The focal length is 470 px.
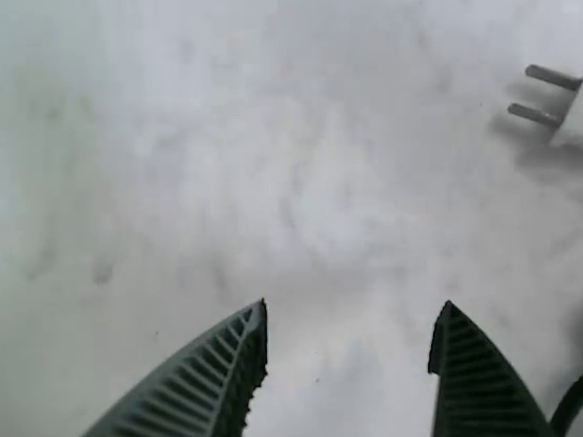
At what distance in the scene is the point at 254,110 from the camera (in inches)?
5.59

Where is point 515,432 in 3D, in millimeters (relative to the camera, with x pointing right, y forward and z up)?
(38, 82, -36)

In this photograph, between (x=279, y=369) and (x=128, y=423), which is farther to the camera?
(x=279, y=369)

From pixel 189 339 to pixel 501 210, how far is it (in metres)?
0.098

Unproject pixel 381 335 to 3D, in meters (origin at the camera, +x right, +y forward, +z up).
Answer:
(0.026, 0.137, -0.033)

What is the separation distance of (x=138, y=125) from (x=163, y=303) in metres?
0.055

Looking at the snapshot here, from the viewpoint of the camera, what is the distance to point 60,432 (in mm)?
147

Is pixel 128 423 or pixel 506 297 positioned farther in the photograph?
pixel 506 297

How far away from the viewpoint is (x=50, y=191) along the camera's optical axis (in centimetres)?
15.0

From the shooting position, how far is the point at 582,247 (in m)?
0.132

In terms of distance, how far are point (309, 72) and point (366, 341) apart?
0.262ft

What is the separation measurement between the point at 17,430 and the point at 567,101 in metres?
0.191

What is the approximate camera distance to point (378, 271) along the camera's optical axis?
137mm

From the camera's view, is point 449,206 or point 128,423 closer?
point 128,423

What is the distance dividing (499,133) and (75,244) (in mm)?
130

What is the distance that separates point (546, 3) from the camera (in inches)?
5.18

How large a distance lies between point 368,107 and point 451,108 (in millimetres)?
23

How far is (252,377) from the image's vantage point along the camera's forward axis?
10.8 cm

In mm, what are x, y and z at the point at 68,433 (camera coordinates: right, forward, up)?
(-69, 147, -67)

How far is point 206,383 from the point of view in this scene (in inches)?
3.73

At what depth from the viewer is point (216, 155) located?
14.4 cm
